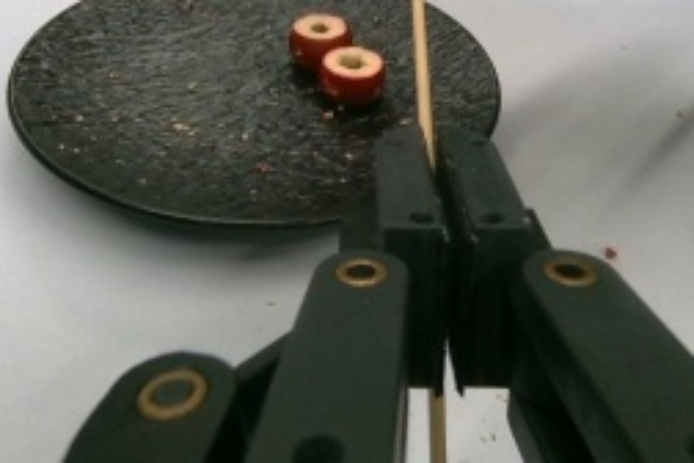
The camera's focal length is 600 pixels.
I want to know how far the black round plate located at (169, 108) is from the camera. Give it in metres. 0.253
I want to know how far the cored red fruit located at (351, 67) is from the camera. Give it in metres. 0.274
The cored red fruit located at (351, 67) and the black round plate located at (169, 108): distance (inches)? 3.2
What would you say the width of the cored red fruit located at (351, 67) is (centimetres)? 2.8
